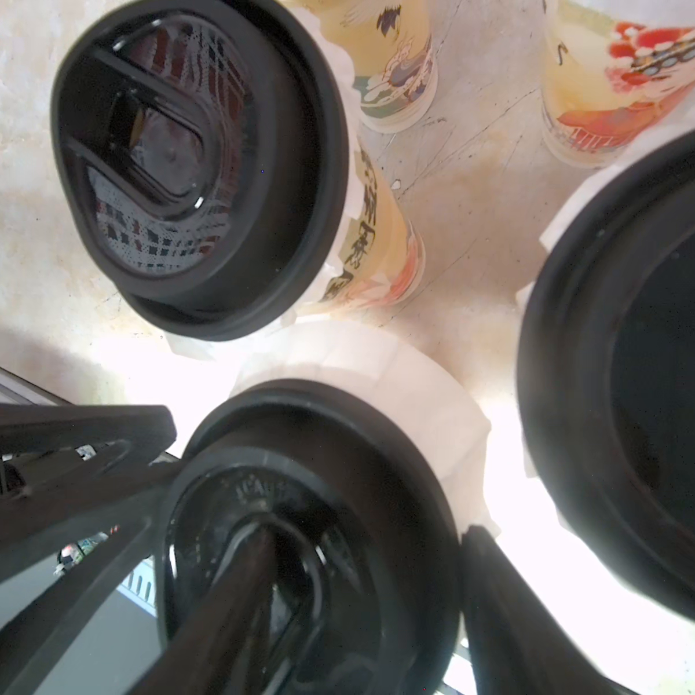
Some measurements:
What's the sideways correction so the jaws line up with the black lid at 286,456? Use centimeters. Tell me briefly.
1.8 cm left, roughly.
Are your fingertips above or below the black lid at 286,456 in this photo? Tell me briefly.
The fingertips appear below the black lid at 286,456 in the photo.
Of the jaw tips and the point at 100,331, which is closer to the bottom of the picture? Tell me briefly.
The jaw tips are nearer the bottom of the picture than the point at 100,331.
